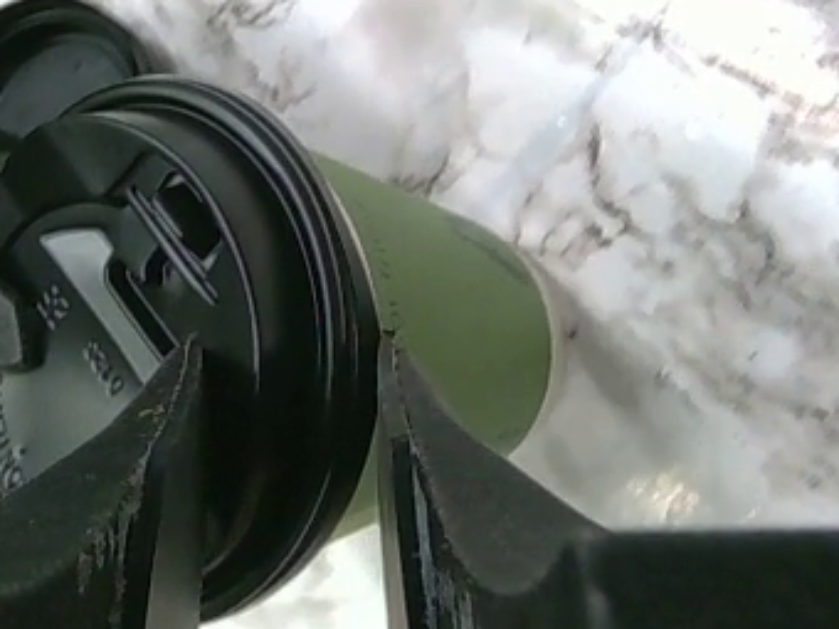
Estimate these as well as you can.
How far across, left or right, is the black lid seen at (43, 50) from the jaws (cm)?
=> 9.2 cm left
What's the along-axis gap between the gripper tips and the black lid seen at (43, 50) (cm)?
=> 18.1 cm
